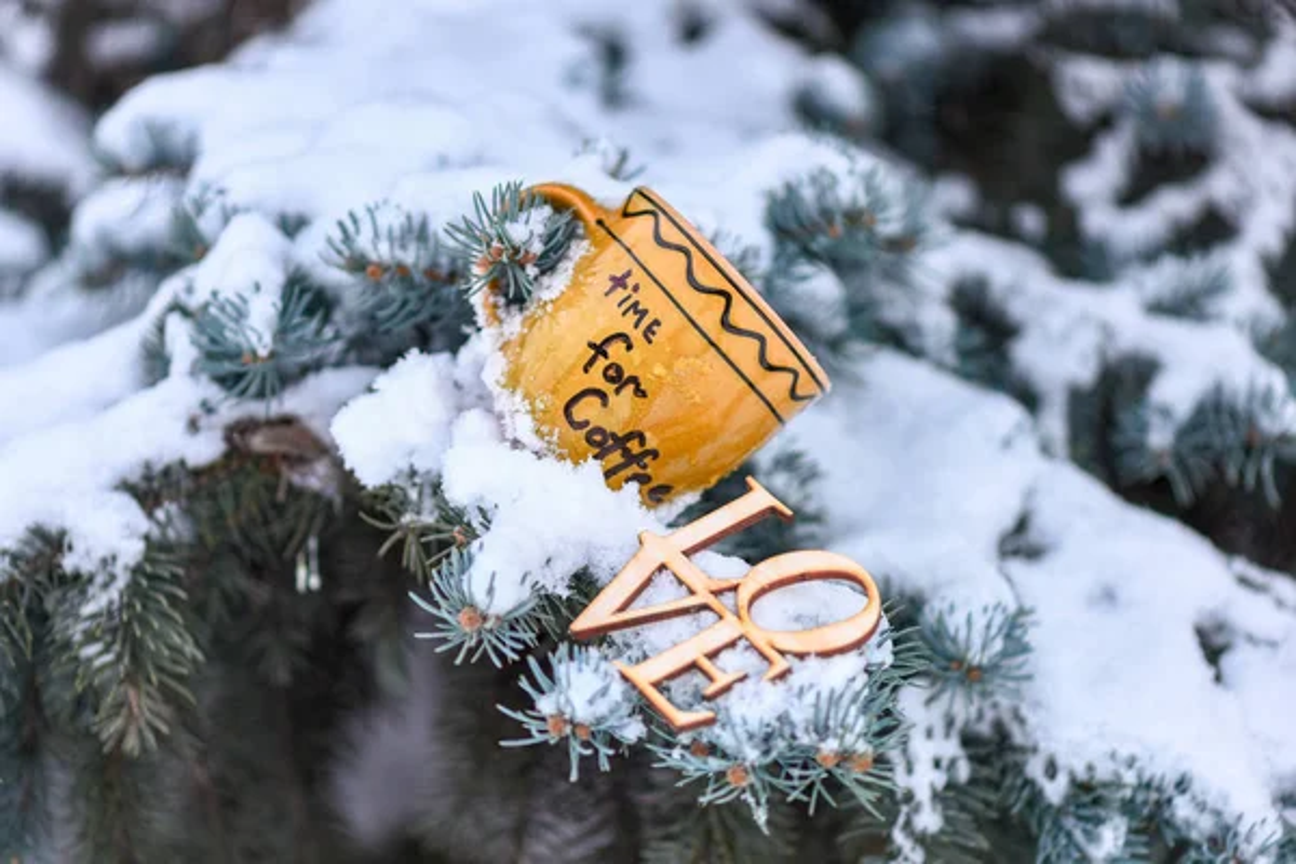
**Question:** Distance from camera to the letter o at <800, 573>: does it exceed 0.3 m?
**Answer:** Yes

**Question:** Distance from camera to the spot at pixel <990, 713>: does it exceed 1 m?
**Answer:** No

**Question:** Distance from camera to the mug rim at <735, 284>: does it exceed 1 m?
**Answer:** No

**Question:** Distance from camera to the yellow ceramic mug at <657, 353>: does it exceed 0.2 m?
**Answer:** Yes

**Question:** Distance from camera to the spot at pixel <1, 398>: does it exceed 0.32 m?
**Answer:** Yes

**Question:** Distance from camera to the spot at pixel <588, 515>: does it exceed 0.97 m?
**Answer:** No

